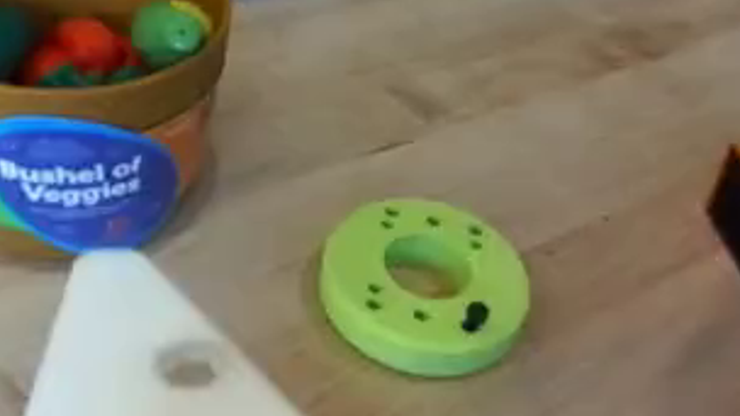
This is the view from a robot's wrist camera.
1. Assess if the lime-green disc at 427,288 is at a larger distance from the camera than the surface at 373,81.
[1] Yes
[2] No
[2] No
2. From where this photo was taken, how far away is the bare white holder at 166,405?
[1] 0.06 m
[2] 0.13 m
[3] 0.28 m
[2] 0.13 m
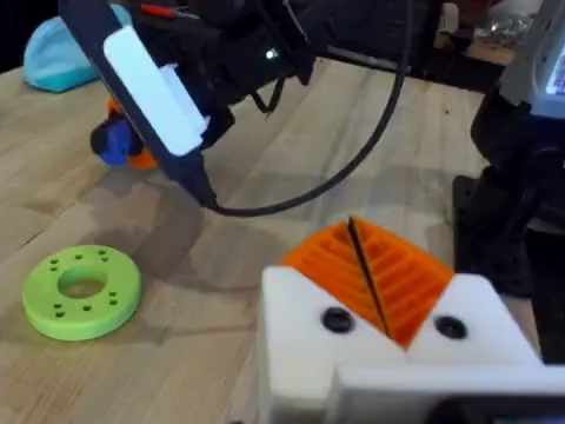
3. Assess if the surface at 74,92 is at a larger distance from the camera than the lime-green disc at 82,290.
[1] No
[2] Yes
[2] Yes
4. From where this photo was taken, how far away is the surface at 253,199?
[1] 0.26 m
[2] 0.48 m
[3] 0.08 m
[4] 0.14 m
[2] 0.48 m
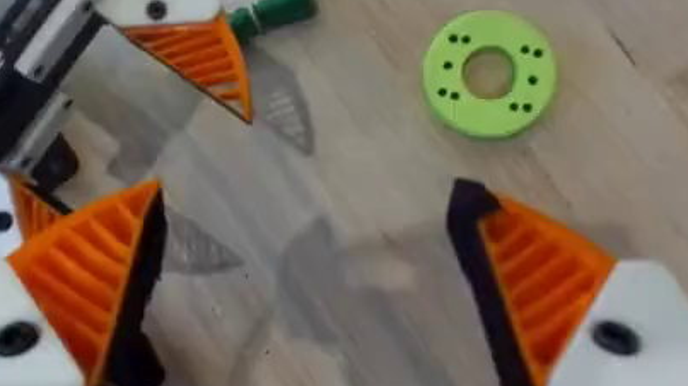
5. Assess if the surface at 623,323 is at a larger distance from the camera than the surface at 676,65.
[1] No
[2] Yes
[1] No
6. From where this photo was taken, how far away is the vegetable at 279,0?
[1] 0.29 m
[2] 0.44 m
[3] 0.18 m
[2] 0.44 m
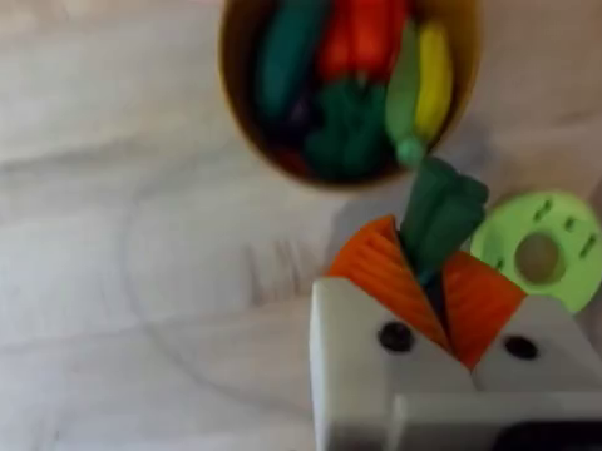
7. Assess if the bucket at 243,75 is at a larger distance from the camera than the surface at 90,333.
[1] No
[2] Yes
[1] No
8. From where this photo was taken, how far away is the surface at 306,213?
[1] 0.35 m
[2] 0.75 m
[1] 0.35 m
